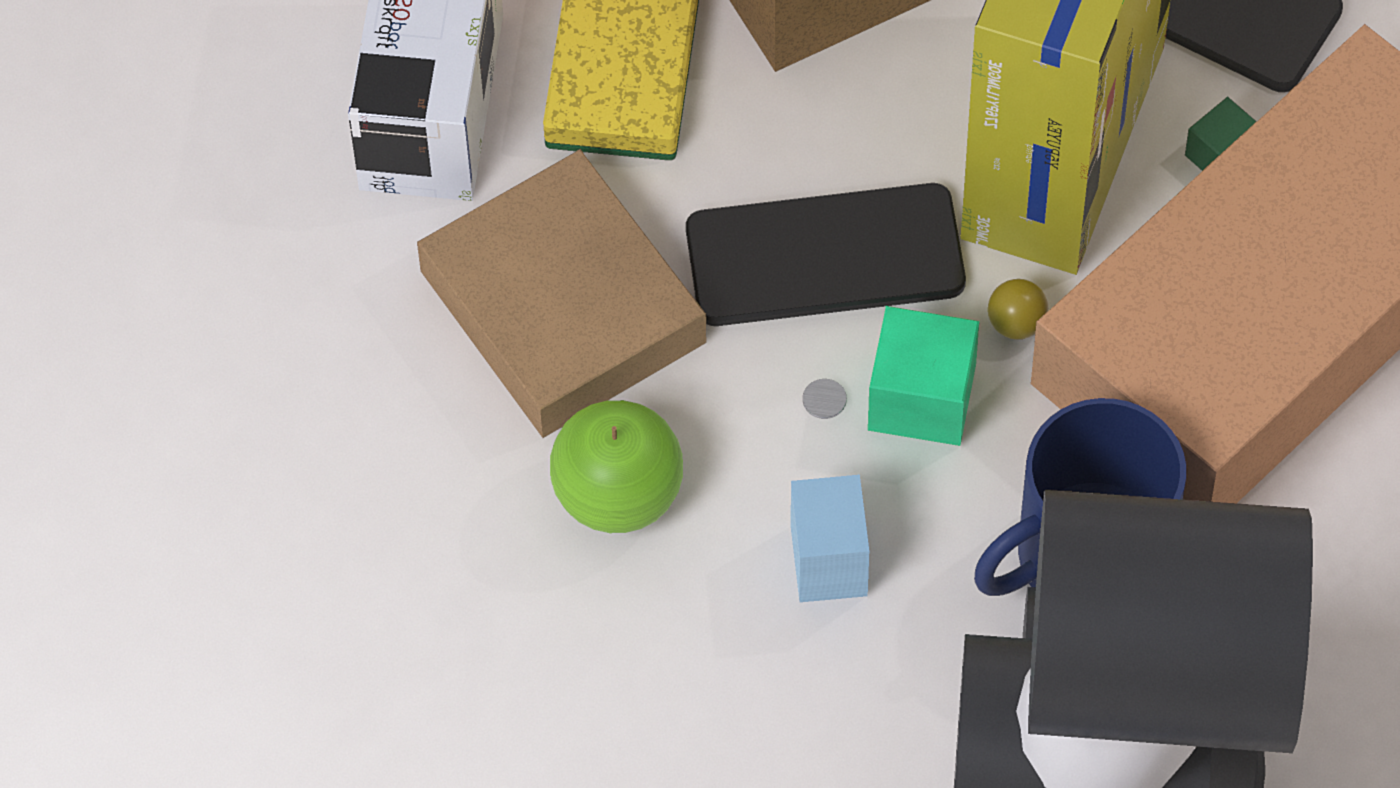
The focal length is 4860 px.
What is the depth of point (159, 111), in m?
2.63
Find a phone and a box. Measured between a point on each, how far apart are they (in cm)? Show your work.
Phone: at (825, 254), depth ≈ 257.5 cm
Box: at (423, 95), depth ≈ 254.2 cm
Difference across the image ≈ 22.7 cm
Depth difference = 257.5 − 254.2 = 3.3 cm
Straight-line distance = √(difference across the image² + depth difference²) = √(22.7² + 3.3²) = 22.9 cm
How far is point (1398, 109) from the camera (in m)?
2.54
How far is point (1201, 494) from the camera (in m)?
2.48
